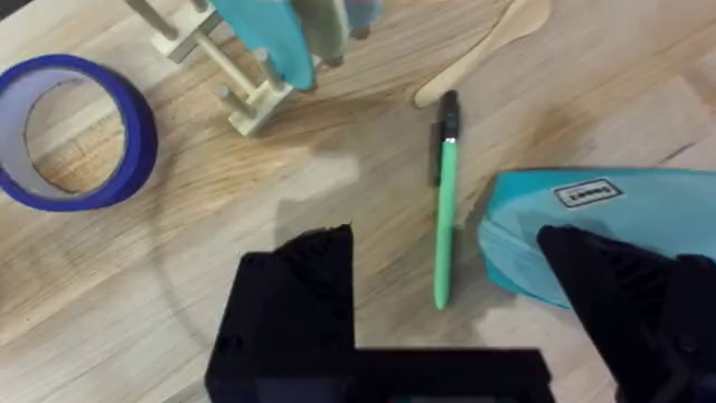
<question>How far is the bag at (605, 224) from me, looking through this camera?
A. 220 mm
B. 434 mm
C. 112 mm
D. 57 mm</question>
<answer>A.</answer>
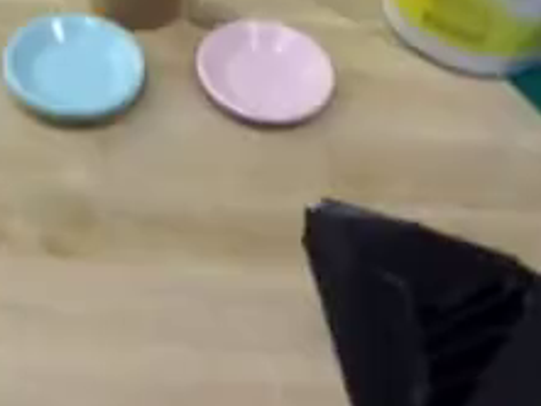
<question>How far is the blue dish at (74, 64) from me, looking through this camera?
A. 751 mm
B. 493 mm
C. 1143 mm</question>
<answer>B.</answer>
